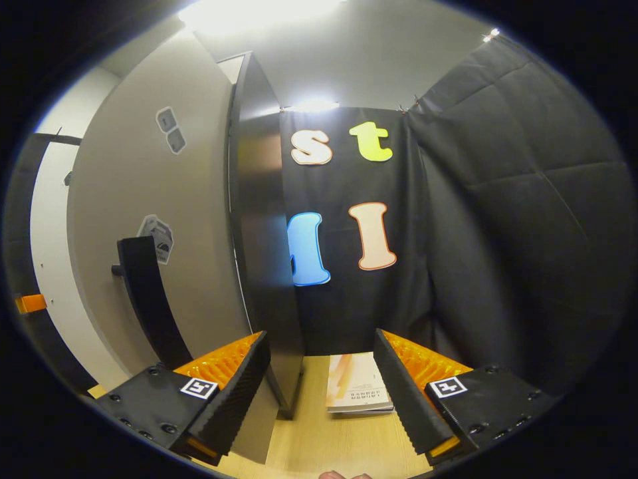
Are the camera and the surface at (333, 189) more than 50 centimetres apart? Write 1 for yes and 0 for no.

1

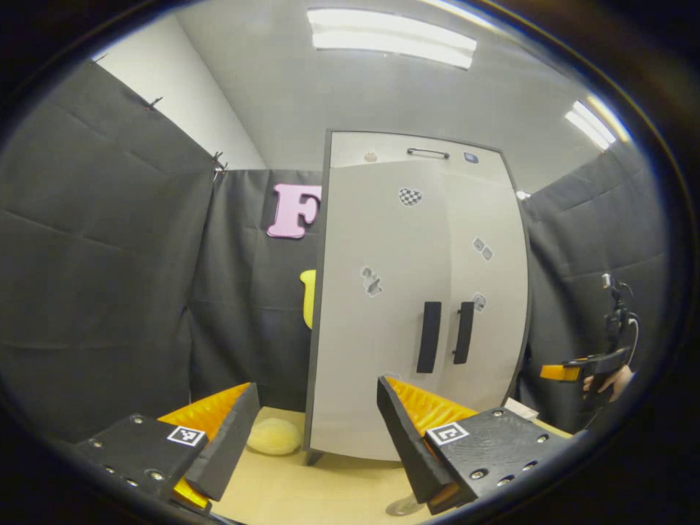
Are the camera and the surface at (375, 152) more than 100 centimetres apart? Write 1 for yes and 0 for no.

0

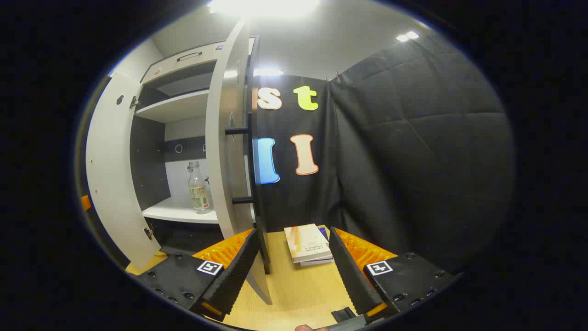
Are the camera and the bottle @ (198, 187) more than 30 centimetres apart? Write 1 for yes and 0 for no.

1

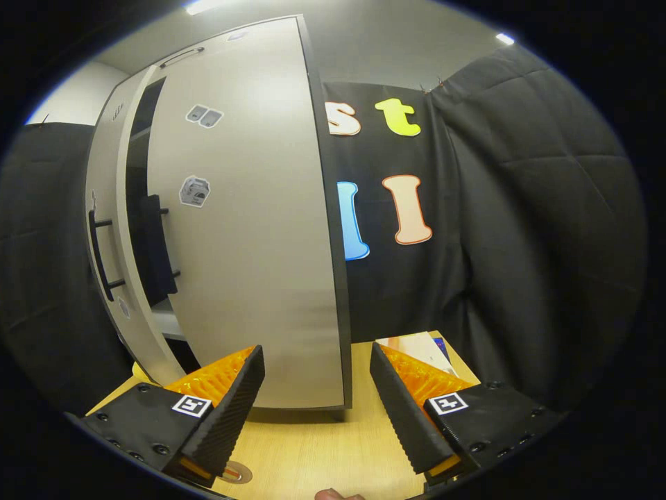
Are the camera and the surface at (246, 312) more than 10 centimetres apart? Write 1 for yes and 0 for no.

1

